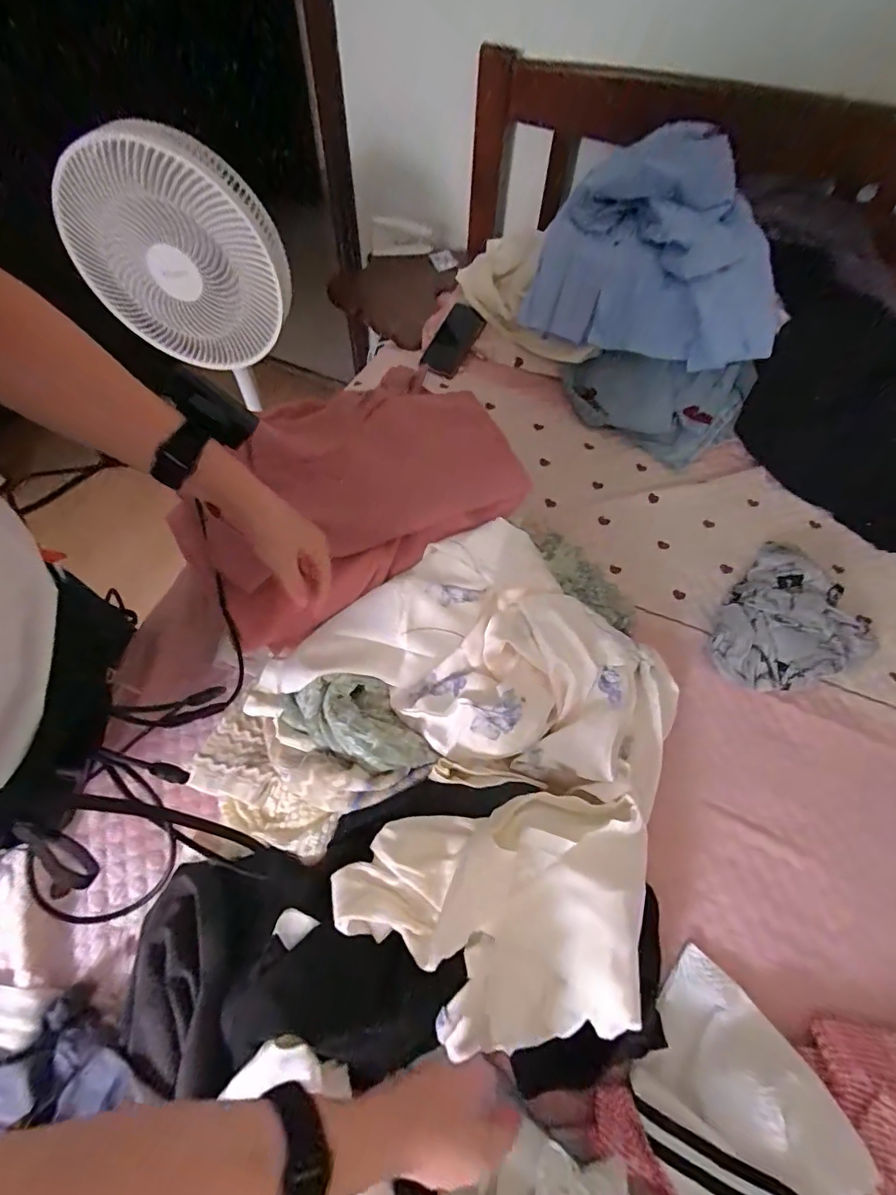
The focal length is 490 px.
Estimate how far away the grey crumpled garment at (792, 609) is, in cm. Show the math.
Opposite edges: (749, 566), (871, 655)
Actual size ≈ 21.5 cm
Apparent size = √((871 - 749)² + (655 - 566)²) = 151 px
Depth = focal length · actual size / apparent size = 490 · 21.5 / 151 = 69.8 cm
